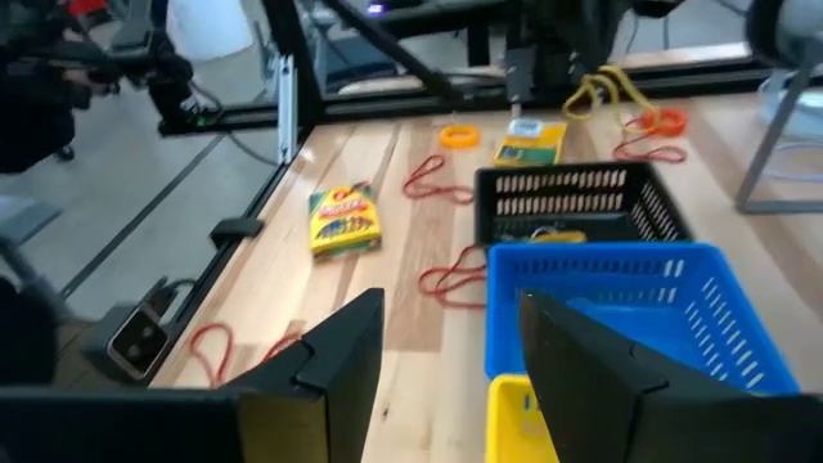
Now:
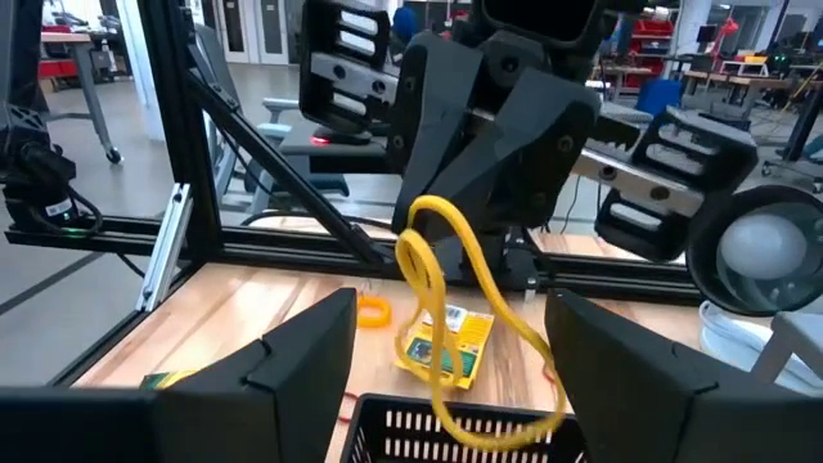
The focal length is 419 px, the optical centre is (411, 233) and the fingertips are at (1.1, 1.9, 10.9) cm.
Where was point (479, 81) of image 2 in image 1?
out of view
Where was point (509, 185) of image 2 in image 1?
out of view
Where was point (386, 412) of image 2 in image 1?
[496, 179]
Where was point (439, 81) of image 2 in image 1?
out of view
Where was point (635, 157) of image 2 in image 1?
out of view
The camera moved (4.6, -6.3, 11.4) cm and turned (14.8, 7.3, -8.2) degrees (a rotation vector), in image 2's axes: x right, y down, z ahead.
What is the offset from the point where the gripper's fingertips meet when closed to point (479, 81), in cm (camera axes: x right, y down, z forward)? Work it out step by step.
Match in image 1: out of view, so can't triangulate
Estimated depth ≈ 15.8 cm
Right of the camera = (x - centre x) * depth / focal length = (479 - 411) * 15.8 / 419 = 2.6 cm
Down from the camera = (y - centre y) * depth / focal length = (81 - 233) * 15.8 / 419 = -5.7 cm
Offset = (right, down, depth) - fingertips = (2.6, -5.7, 15.8) - (1.1, 1.9, 10.9) = (1.5, -7.6, 4.9) cm
Between the fingers? no
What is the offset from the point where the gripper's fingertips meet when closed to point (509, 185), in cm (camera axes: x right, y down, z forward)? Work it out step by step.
Match in image 1: out of view, so can't triangulate
Estimated depth ≈ 15.9 cm
Right of the camera = (x - centre x) * depth / focal length = (509 - 411) * 15.9 / 419 = 3.7 cm
Down from the camera = (y - centre y) * depth / focal length = (185 - 233) * 15.9 / 419 = -1.8 cm
Offset = (right, down, depth) - fingertips = (3.7, -1.8, 15.9) - (1.1, 1.9, 10.9) = (2.6, -3.7, 5.0) cm
Between the fingers? no
